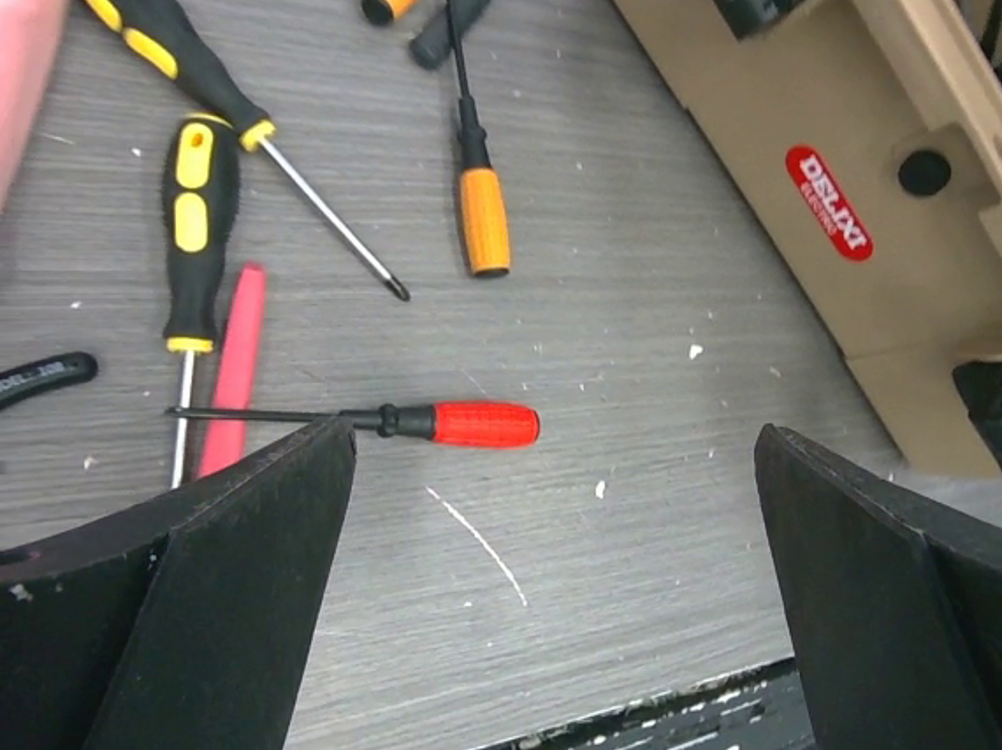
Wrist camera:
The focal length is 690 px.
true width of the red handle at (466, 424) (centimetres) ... 2.1
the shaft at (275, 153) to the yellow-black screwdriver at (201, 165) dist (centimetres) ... 3.9
